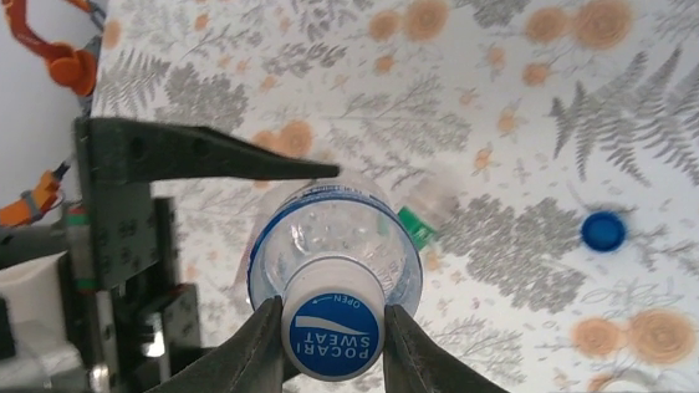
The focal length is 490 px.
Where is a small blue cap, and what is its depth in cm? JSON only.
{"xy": [603, 231], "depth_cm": 36.3}
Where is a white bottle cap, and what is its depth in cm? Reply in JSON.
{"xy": [332, 316], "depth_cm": 13.1}
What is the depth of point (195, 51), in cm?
59.1
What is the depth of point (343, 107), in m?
0.483
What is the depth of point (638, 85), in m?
0.357
